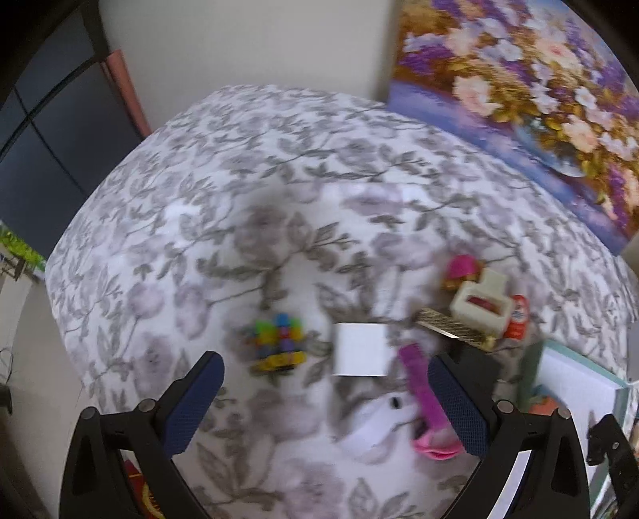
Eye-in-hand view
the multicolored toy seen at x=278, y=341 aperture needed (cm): 3.8
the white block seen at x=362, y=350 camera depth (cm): 18.3
